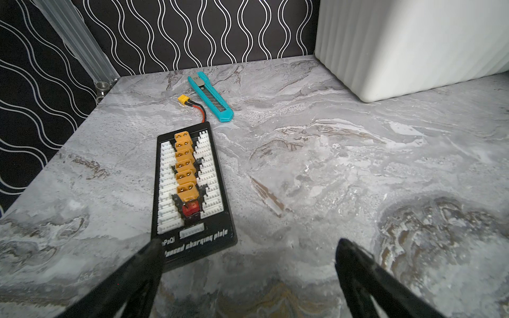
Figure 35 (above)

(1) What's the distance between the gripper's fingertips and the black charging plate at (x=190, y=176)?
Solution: about 3.9 inches
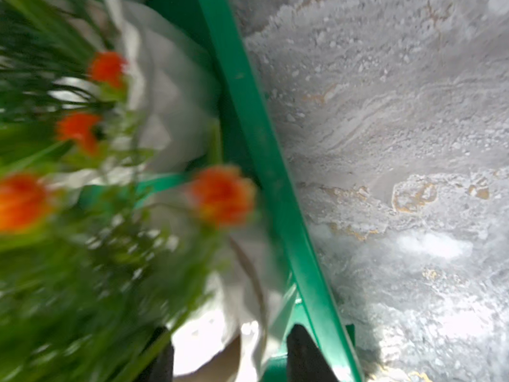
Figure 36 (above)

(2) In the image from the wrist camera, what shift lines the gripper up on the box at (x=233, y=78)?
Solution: 0.0 inches to the left, 2.2 inches up
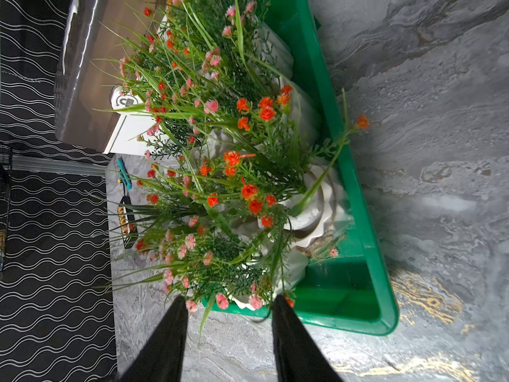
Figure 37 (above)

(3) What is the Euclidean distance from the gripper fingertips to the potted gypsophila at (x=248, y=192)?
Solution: about 2.6 inches
